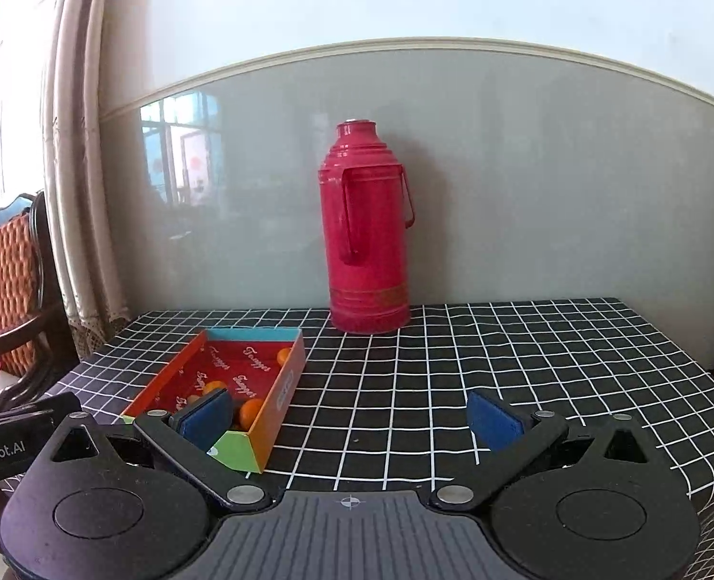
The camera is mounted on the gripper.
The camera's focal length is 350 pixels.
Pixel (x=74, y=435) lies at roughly 6.3 centimetres from the camera.
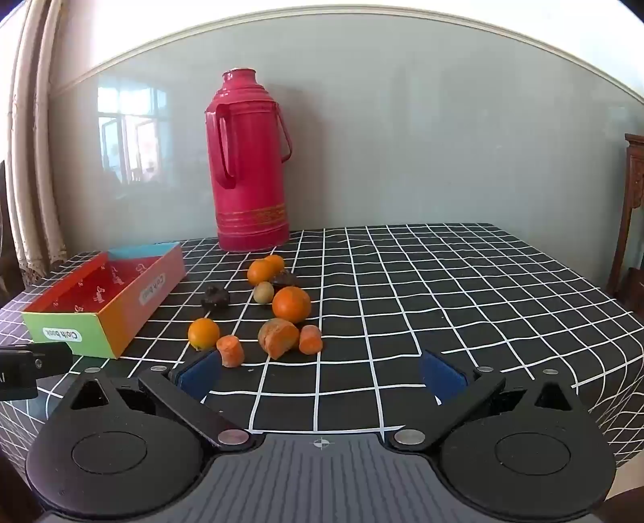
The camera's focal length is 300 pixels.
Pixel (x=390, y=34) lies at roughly 51.0 centimetres from the camera.
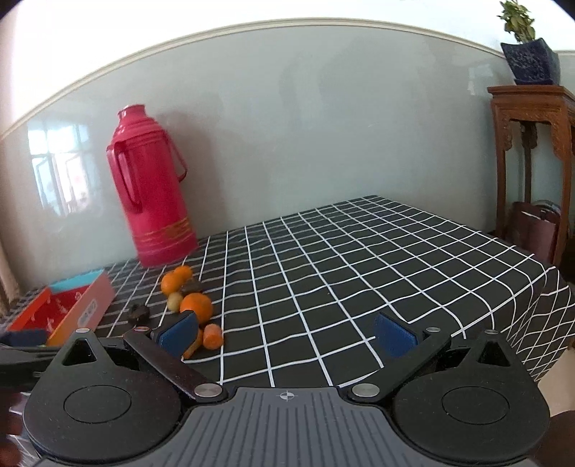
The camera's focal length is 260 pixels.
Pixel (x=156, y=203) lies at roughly 50.0 centimetres from the camera.
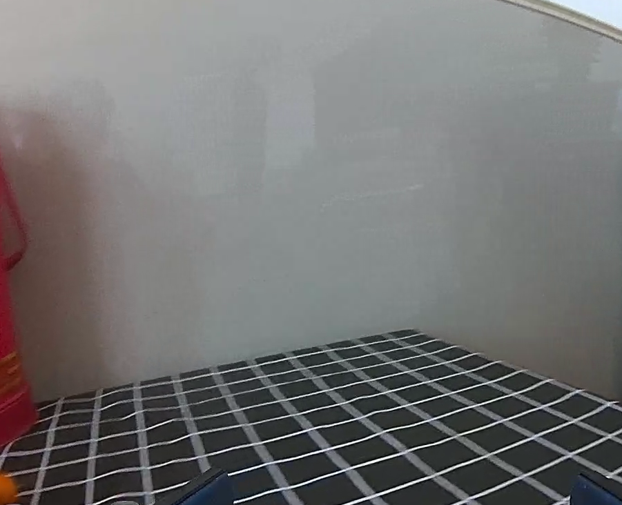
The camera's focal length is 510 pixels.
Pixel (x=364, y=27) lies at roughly 67.0 centimetres from the camera.
